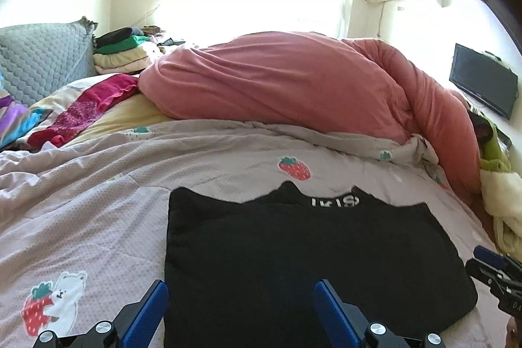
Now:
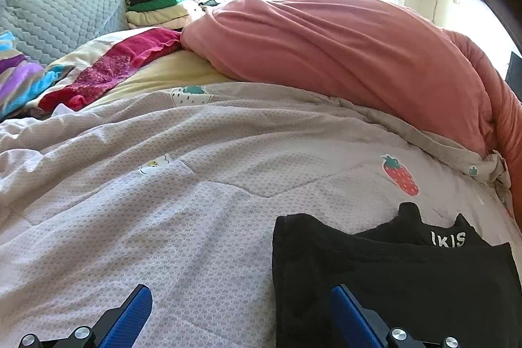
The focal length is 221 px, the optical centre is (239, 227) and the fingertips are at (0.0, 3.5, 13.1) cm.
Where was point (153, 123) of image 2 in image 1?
[112, 154]
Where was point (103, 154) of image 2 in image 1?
[81, 175]
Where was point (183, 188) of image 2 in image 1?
[129, 191]
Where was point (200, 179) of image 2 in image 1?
[140, 186]
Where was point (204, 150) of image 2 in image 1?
[143, 168]
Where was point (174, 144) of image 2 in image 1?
[125, 167]
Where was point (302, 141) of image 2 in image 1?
[212, 156]
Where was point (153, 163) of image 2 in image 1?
[112, 179]
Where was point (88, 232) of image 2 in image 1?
[72, 218]
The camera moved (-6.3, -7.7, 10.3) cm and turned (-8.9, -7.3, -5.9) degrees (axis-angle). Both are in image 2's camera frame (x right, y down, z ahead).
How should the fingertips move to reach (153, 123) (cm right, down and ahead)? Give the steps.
Same point in image 1: (112, 154)
Lens distortion: too large to triangulate
Depth by eye ≈ 20.9 cm
Right of the camera ≈ -9.4 cm
Down from the camera ≈ -11.4 cm
From the fingertips = (right, down, depth) − fingertips = (-9.4, -11.4, 20.9) − (0.0, 3.5, 13.1) = (-9.4, -14.9, 7.8) cm
Is that point where the fingertips would close? no
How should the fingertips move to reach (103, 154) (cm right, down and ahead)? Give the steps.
Same point in image 1: (81, 175)
Lens distortion: too large to triangulate
Depth by eye ≈ 19.8 cm
Right of the camera ≈ -14.7 cm
Down from the camera ≈ -7.9 cm
From the fingertips = (right, down, depth) − fingertips = (-14.7, -7.9, 19.8) − (0.0, 3.5, 13.1) = (-14.7, -11.4, 6.7) cm
Is that point where the fingertips would close? no
